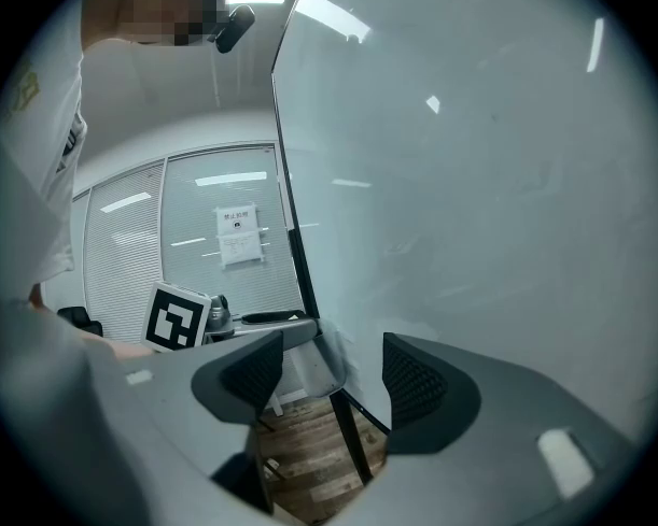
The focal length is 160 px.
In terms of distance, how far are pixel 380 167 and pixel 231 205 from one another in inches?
55.82

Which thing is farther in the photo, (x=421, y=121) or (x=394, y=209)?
(x=394, y=209)

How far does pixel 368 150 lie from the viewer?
0.112 metres

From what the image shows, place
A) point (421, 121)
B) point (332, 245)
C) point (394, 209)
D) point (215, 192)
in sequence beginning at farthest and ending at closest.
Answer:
point (215, 192) > point (332, 245) > point (394, 209) > point (421, 121)

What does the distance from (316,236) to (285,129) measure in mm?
243

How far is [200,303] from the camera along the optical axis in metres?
0.129

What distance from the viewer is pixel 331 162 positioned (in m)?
0.161

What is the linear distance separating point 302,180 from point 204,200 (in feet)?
4.497

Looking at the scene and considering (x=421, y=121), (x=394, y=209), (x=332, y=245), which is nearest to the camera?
(x=421, y=121)

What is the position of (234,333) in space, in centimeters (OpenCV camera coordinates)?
(-9.6, 7.3, 14.6)

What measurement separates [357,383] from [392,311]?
0.163 m

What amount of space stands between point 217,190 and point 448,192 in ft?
5.188

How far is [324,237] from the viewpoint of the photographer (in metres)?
0.211

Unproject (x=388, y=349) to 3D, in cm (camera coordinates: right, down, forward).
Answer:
(3.2, 4.7, 7.9)

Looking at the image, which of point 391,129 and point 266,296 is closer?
point 391,129

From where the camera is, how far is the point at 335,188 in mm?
166

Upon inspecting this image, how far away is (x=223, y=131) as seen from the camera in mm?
1170

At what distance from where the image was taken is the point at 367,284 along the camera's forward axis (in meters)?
0.152

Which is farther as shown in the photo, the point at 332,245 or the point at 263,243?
the point at 263,243

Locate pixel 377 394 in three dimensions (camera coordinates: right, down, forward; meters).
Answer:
(0.060, 0.166, 0.169)

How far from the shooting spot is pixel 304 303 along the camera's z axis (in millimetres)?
309

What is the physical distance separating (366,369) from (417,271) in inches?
5.95

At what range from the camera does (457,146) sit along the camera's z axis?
0.193ft
